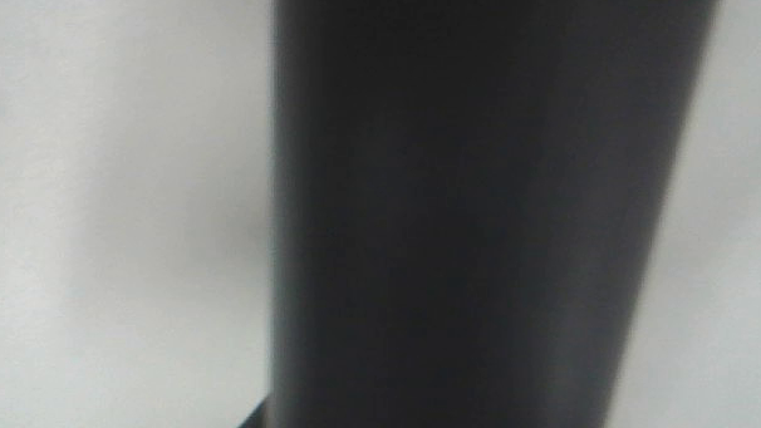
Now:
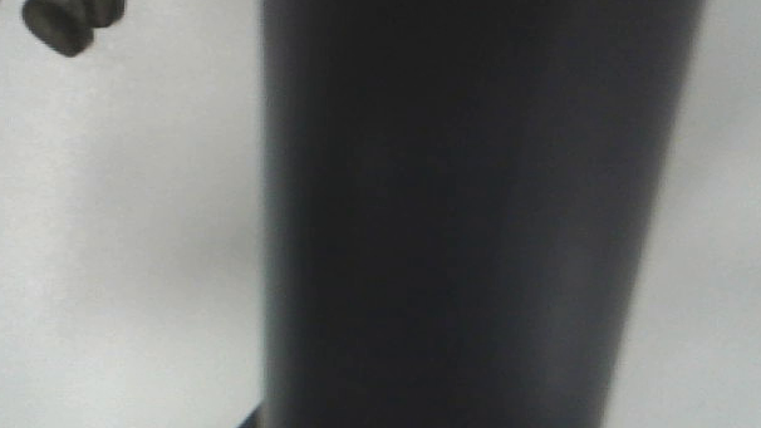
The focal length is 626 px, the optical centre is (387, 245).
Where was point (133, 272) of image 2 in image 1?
[21, 338]
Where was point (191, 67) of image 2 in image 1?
[64, 159]
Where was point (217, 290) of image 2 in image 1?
[101, 351]
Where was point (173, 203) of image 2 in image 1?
[55, 276]
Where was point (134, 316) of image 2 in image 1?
[25, 377]
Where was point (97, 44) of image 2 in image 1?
out of view
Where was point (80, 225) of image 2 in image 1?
out of view
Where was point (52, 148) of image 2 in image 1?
out of view
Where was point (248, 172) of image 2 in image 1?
[122, 246]
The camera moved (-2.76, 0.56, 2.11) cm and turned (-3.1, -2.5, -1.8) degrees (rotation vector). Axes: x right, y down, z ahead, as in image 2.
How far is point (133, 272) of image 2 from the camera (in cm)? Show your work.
Same point in image 1: (21, 338)
Lens distortion: small
Without the rotation = (21, 338) rotated by (3.1, 2.5, 1.8) degrees = (57, 291)
Parallax in x = 57 - 133 = -76 px
Pixels from centre = 57 - 387 = -330 px
Depth = (focal length · move right - pixels from centre · move ahead) / parallax = (626 · (-2.76) - (-330) · 2.11) / (-76) = (-1727.76 - (-696.3)) / (-76) = -1031.46 / (-76) = 13.6 cm
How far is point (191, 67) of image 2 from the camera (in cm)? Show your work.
Same point in image 1: (64, 159)
Lens distortion: small
Without the rotation = (64, 159) rotated by (3.1, 2.5, 1.8) degrees = (98, 117)
Parallax in x = 98 - 191 = -93 px
Pixels from centre = 98 - 387 = -289 px
Depth = (focal length · move right - pixels from centre · move ahead) / parallax = (626 · (-2.76) - (-289) · 2.11) / (-93) = (-1727.76 - (-609.79)) / (-93) = -1117.97 / (-93) = 12.0 cm
